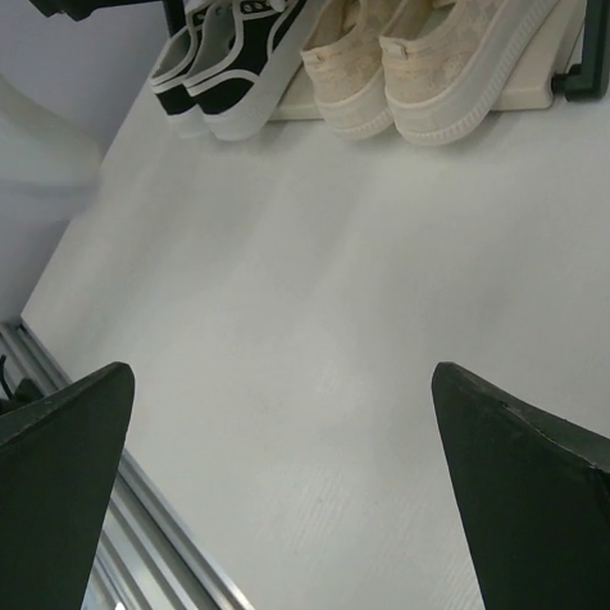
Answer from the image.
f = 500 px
Is the gap between the gripper fingertips and the ribbed sole at (413, 117) larger than 70 centimetres, measured in a straight line? True or false?

false

Is the claw currently positioned left of the sneaker at (453, 46)? True or false?

true

